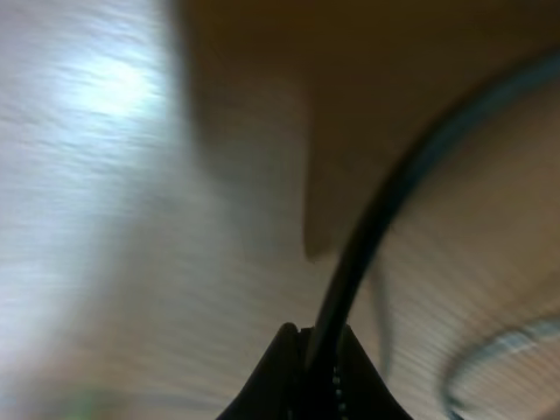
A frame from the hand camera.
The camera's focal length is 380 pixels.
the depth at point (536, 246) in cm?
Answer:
About 10.8 centimeters
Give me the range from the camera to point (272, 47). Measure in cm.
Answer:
About 7.1 centimeters
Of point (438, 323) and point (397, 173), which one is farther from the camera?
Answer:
Point (438, 323)
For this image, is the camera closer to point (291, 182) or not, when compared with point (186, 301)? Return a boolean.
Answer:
True
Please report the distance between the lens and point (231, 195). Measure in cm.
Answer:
About 9.2 centimeters
